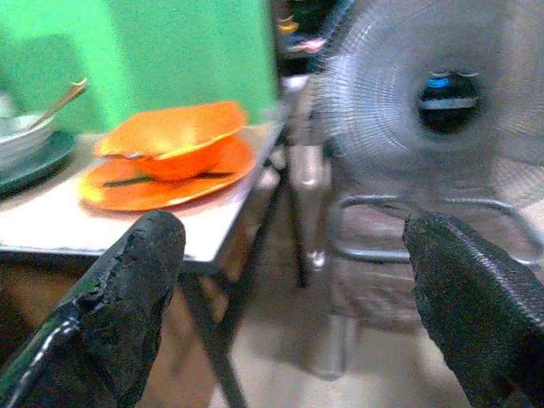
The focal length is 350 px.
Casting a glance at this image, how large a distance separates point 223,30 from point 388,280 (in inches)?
19.84

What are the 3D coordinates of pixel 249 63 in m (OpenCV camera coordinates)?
(-0.035, -0.212, 0.531)

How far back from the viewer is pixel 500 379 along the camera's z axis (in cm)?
6.3

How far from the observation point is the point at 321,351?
903mm

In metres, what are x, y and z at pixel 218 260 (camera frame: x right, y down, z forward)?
(-0.052, 0.057, 0.329)

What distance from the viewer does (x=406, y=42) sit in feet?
1.692

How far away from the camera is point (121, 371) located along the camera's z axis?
0.066 metres

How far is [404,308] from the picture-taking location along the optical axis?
63.5cm

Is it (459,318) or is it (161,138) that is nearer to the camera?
(459,318)

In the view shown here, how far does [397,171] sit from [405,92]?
0.150 meters

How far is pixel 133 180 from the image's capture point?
1.453ft

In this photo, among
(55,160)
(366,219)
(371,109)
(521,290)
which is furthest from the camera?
(366,219)

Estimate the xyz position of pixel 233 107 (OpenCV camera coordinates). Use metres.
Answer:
(-0.055, -0.131, 0.487)

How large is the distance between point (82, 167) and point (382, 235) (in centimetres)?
55.6

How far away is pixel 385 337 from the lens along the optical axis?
0.911 meters

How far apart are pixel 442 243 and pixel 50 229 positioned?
0.412m

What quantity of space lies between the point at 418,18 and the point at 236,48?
0.272 metres

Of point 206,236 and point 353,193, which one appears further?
point 353,193

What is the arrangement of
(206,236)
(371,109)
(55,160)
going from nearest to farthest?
1. (206,236)
2. (55,160)
3. (371,109)

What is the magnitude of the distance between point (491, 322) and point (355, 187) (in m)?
0.812

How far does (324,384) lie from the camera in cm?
83.2

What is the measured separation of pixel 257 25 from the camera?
0.501 metres

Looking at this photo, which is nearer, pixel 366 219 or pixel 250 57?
pixel 250 57
